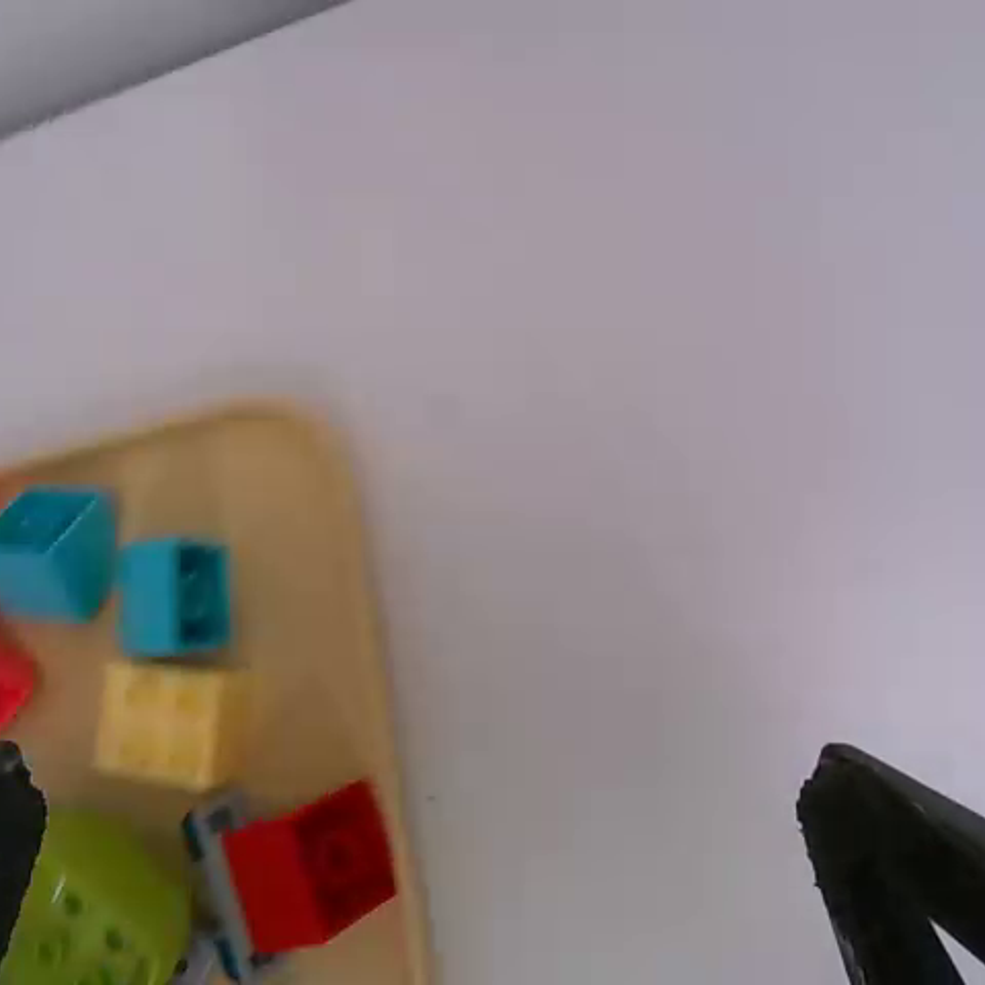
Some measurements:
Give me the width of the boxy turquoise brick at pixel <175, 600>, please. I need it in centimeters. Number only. 3.0
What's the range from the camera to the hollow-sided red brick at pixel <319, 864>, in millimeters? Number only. 202
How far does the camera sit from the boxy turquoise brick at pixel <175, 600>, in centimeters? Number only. 22.1
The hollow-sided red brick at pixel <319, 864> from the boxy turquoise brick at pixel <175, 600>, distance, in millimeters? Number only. 79
